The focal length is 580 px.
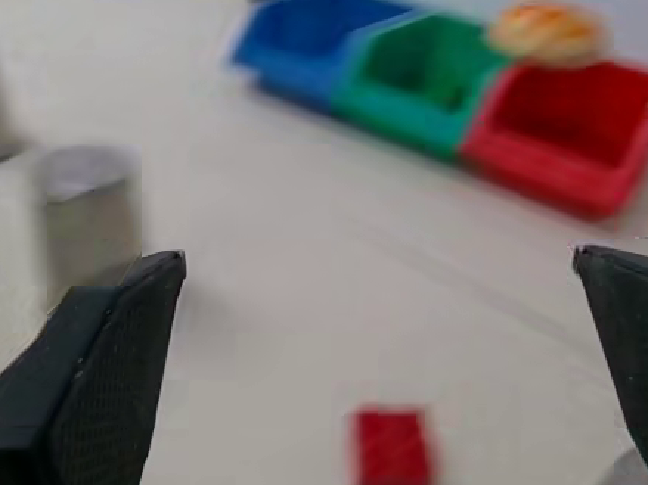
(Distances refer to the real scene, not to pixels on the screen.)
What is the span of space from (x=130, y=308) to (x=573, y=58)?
1.539 ft

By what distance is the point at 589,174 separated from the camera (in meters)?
0.40

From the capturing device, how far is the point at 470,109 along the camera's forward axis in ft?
1.43

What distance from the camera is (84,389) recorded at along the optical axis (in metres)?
0.07

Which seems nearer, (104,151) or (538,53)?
(104,151)

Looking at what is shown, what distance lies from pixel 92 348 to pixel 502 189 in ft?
1.35

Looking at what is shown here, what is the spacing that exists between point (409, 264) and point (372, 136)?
0.559 ft

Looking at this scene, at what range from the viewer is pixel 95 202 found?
0.841ft

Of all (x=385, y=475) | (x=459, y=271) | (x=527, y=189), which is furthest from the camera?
(x=527, y=189)

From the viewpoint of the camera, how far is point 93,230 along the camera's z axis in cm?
26.3

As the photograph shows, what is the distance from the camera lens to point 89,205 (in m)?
0.26

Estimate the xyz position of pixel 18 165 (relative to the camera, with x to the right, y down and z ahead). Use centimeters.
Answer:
(-21.4, -5.4, 40.4)

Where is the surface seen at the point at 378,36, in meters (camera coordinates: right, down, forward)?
(0.046, -0.174, 0.483)

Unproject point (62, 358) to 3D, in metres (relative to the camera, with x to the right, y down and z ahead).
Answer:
(-0.030, 0.013, 0.067)

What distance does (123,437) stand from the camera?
7.5 centimetres

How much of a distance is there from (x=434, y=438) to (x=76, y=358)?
0.22 meters

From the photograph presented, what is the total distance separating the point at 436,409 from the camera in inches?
10.58

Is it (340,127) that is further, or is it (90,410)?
(340,127)

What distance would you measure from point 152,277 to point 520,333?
0.27 meters

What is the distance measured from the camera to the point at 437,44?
1.808 ft

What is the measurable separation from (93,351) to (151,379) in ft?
0.06

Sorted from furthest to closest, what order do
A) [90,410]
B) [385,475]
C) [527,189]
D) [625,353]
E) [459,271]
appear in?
1. [527,189]
2. [459,271]
3. [385,475]
4. [625,353]
5. [90,410]
